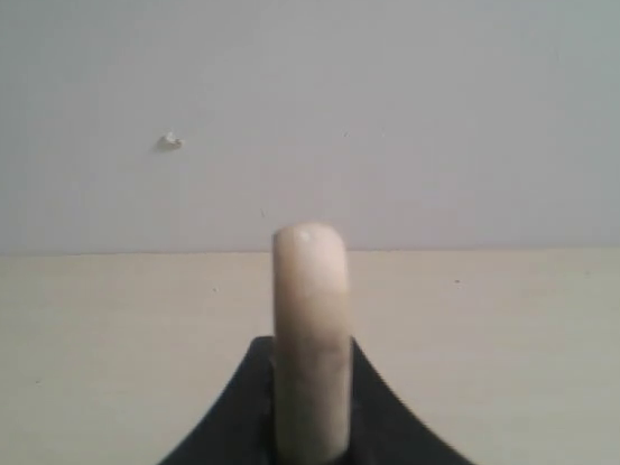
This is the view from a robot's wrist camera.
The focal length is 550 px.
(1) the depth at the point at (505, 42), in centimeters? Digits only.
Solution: 47.7
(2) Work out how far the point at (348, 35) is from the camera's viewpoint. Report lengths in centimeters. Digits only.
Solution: 48.6
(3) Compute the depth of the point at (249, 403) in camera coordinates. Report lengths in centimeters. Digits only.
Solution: 9.0
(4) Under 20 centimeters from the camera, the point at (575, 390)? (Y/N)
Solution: N.
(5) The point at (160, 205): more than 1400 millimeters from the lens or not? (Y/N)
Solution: N.
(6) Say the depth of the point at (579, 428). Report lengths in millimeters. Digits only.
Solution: 355
